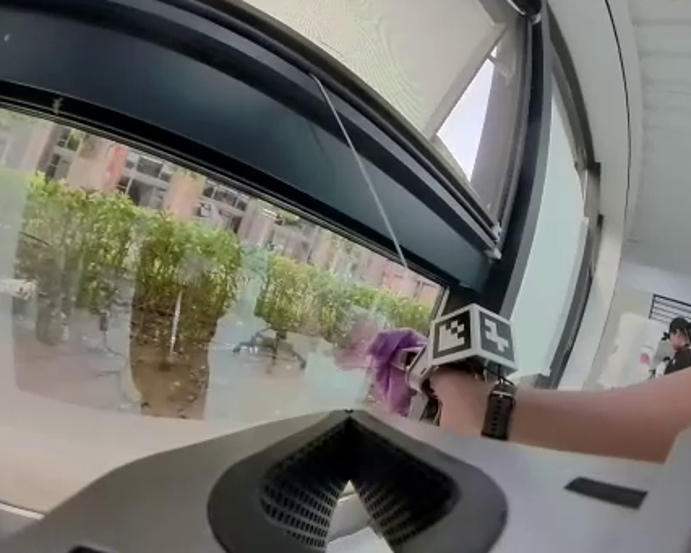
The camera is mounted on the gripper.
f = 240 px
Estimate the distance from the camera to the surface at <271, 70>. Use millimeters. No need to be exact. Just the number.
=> 158
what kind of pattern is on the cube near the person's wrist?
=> black and white square markers
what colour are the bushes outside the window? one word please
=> green
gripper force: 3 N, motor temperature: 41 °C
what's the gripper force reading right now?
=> the gripper force is reading 3 N.
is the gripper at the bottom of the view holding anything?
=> no, it doesn't look like there's anything between its jaws.
